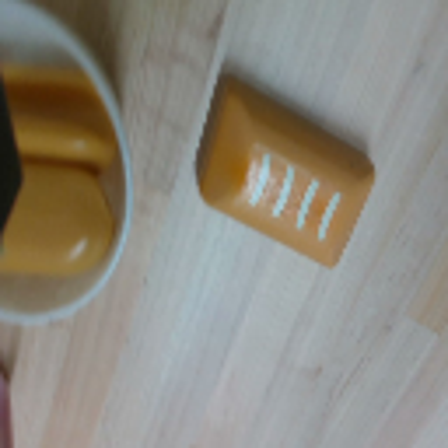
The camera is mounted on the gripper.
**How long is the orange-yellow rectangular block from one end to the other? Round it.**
The true length of the orange-yellow rectangular block, not its pixel size, is 0.09 meters.

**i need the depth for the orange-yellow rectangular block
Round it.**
Relative to the camera, the orange-yellow rectangular block sits at a depth of 0.22 meters.

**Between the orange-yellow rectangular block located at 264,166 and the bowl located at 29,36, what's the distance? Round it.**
From the orange-yellow rectangular block located at 264,166 to the bowl located at 29,36 it is 0.13 meters.

